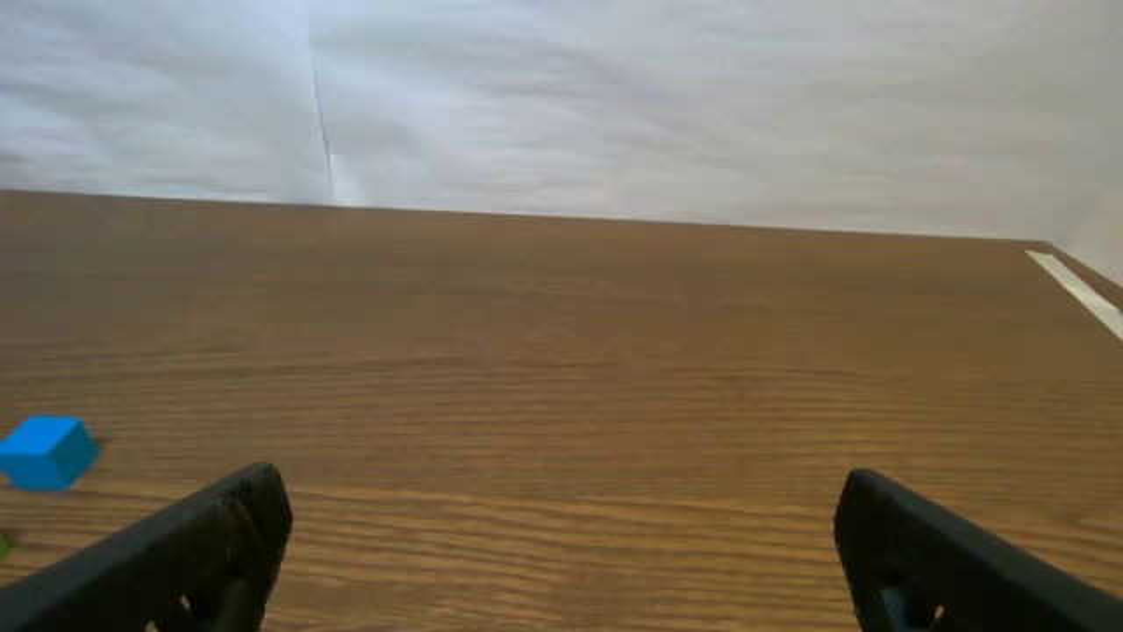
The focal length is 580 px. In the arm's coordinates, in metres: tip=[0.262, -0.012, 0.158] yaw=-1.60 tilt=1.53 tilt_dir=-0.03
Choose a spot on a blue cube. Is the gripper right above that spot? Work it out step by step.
Blue cube: pixel (44, 450)
Going straight down, the gripper lands: below the image
Error right in the image: about -0.257 m
Error up in the image: about 0.143 m
Image right, in the arm's axes = (cos(yaw), sin(yaw)) = (cos(-1.60), sin(-1.60)) = (-0.029, -1.000)
Image up, in the arm's axes = (-sin(yaw), cos(yaw)) = (1.000, -0.029)
Move = error right * image right + error up * image up = -0.257 * (-0.029, -1.000) + 0.143 * (1.000, -0.029) = (0.150, 0.253) m
New position = tip + move = (0.262, -0.012) + (0.150, 0.253) = (0.412, 0.241) m
Length of the move = sqrt(0.150^2 + 0.253^2) = 0.294 m
Lined up (within 0.02 m)? 0.294 >= 0.02, so no
